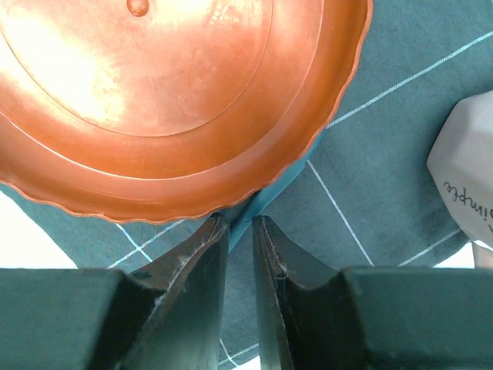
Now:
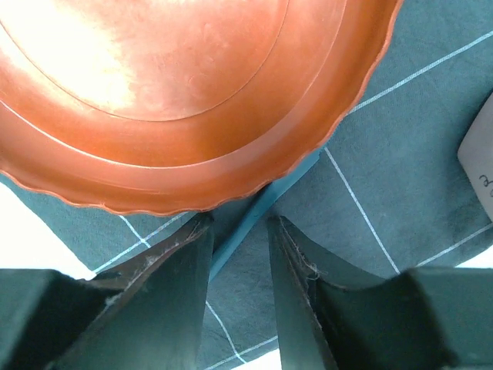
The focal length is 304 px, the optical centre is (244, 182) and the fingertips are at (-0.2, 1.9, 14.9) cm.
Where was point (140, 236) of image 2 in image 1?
[136, 244]
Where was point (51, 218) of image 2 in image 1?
[53, 228]
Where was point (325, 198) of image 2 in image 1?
[309, 205]
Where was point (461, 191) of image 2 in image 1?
[433, 198]
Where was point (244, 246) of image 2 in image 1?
[235, 252]
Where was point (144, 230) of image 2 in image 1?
[140, 238]
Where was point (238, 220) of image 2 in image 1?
[231, 226]
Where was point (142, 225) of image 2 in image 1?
[138, 233]
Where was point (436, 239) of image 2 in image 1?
[412, 242]
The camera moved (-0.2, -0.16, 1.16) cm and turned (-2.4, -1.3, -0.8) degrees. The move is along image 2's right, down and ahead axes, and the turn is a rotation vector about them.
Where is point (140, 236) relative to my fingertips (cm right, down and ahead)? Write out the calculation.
In image 1: (136, 244)
Lens distortion: small
Corrected for the turn = (136, 244) rotated by (2.4, 1.3, 0.8) degrees = (144, 229)
Disparity in y = 229 - 236 = -7 px, too small to triangulate
Estimated depth ≈ 14.7 cm
Right of the camera = (x - centre x) × depth / focal length = (140 - 244) × 14.7 / 304 = -5.0 cm
Down from the camera = (y - centre y) × depth / focal length = (236 - 182) × 14.7 / 304 = 2.6 cm
Offset = (right, down, depth) - fingertips = (-5.0, 2.6, 14.7) - (-0.2, 1.9, 14.9) = (-4.8, 0.7, -0.2) cm
If I closed now, would that point be between the fingertips? maybe
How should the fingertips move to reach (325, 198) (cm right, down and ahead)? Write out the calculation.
In image 1: (309, 205)
Lens distortion: small
Corrected for the turn = (309, 205) rotated by (2.4, 1.3, 0.8) degrees = (316, 193)
Disparity in x = 316 - 325 = -9 px, too small to triangulate
Estimated depth ≈ 14.5 cm
Right of the camera = (x - centre x) × depth / focal length = (325 - 244) × 14.5 / 304 = 3.9 cm
Down from the camera = (y - centre y) × depth / focal length = (198 - 182) × 14.5 / 304 = 0.8 cm
Offset = (right, down, depth) - fingertips = (3.9, 0.8, 14.5) - (-0.2, 1.9, 14.9) = (4.1, -1.1, -0.4) cm
If I closed now, would that point be between the fingertips? maybe
